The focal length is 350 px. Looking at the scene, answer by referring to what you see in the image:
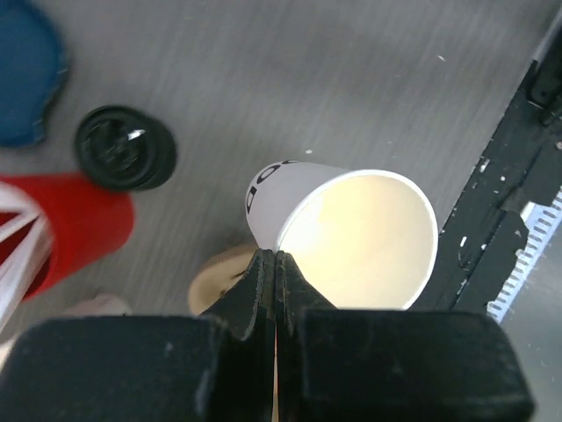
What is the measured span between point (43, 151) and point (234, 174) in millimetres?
234

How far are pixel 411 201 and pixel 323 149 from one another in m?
0.252

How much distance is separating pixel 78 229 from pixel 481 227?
0.447m

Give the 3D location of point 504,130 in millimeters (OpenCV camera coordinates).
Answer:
(267, -99, 410)

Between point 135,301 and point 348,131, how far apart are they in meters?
0.341

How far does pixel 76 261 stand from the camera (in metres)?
0.311

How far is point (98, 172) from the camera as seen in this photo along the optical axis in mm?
346

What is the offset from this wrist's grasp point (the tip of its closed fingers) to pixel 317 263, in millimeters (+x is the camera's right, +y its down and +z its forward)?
(26, 13, 68)

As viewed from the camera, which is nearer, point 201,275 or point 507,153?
point 201,275

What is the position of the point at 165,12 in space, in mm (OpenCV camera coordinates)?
(-133, -229, 391)

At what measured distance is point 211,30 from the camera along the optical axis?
0.394 m

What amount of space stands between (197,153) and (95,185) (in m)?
0.117

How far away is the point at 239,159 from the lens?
41.6 cm

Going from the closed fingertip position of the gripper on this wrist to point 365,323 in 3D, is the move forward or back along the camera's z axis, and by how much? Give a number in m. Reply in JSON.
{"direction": "back", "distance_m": 0.115}

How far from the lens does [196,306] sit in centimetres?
35.2

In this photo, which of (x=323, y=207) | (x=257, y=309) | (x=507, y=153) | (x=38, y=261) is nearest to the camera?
(x=257, y=309)

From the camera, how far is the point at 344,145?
413 mm

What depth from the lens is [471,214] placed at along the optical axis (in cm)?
42.5

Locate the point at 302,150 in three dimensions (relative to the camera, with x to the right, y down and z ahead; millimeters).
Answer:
(25, -74, 414)

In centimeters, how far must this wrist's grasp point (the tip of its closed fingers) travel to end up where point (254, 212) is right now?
4.2

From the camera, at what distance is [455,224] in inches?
16.80

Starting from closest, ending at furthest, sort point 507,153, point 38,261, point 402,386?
point 402,386
point 38,261
point 507,153

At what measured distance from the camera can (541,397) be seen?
1.501 feet

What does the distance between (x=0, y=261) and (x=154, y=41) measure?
0.279 m

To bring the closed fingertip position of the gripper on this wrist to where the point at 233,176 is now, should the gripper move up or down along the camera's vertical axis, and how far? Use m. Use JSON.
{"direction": "up", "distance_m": 0.063}

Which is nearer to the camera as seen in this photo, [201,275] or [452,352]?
[452,352]
